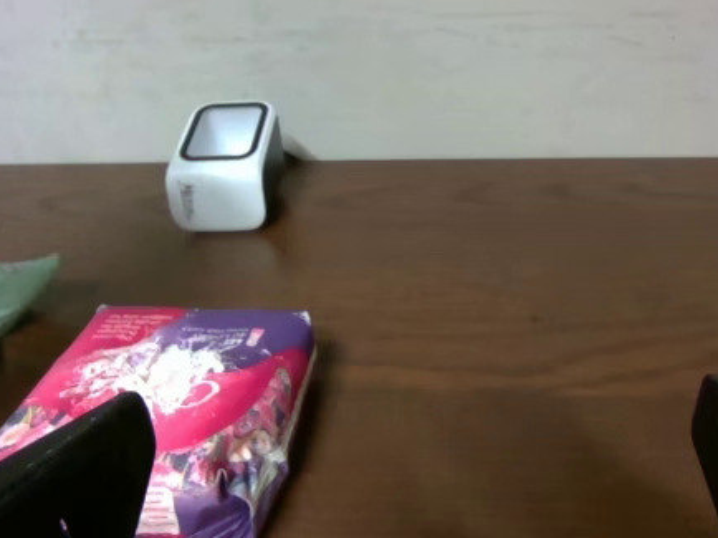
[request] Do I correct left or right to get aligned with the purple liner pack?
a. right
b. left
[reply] b. left
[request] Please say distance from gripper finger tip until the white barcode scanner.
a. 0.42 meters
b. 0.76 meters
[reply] a. 0.42 meters
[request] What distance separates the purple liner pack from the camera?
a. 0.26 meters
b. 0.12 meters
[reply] a. 0.26 meters
